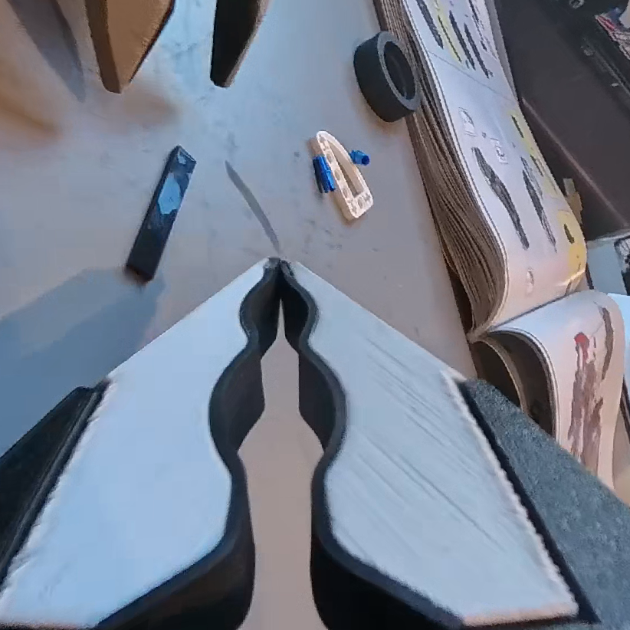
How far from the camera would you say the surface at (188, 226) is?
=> It's 193 millimeters away.
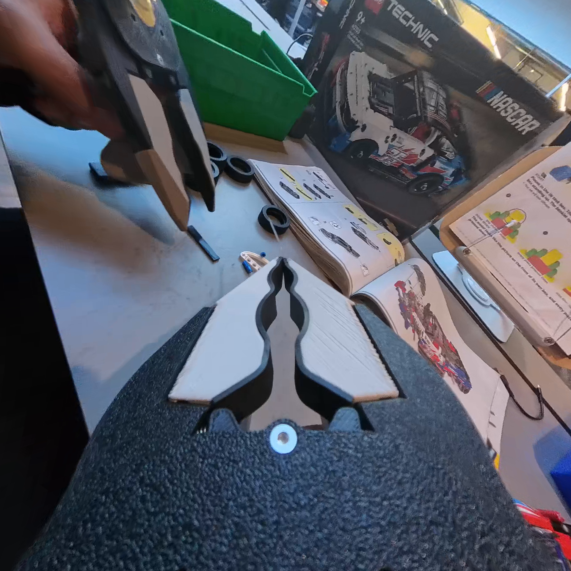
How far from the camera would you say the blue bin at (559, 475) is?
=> It's 316 millimeters away.
